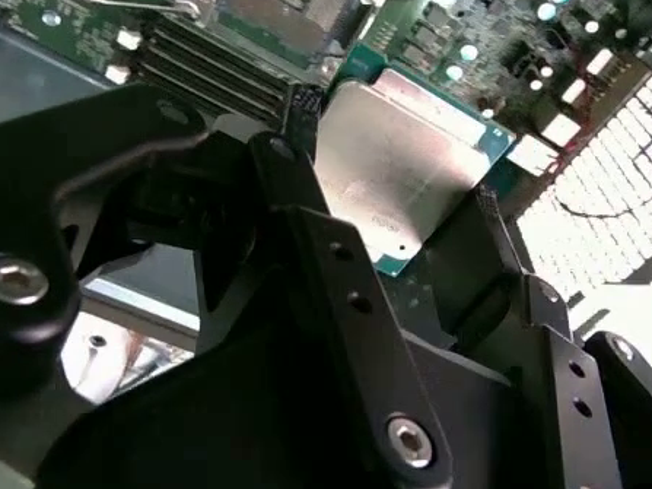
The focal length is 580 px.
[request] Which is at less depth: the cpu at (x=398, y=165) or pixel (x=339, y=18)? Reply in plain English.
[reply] Comparing the cpu at (x=398, y=165) and pixel (x=339, y=18), the smaller distance from the camera belongs to the cpu at (x=398, y=165).
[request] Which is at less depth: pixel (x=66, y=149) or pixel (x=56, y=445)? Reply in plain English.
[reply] Comparing pixel (x=66, y=149) and pixel (x=56, y=445), the smaller distance from the camera belongs to pixel (x=56, y=445).
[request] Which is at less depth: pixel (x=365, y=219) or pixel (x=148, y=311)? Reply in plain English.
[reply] Comparing pixel (x=365, y=219) and pixel (x=148, y=311), the smaller distance from the camera belongs to pixel (x=365, y=219).
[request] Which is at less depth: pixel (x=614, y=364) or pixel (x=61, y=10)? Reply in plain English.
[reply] Comparing pixel (x=614, y=364) and pixel (x=61, y=10), the smaller distance from the camera belongs to pixel (x=614, y=364).
